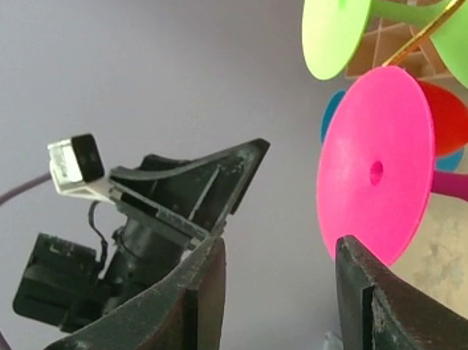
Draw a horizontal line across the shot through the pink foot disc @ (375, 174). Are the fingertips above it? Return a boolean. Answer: False.
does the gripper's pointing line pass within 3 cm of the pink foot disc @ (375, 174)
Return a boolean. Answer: false
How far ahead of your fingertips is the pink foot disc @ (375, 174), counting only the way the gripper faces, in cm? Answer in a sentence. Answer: The pink foot disc @ (375, 174) lies ahead of the gripper tips, along the gripper axis, by 4.3 cm.
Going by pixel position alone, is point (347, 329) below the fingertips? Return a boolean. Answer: True.
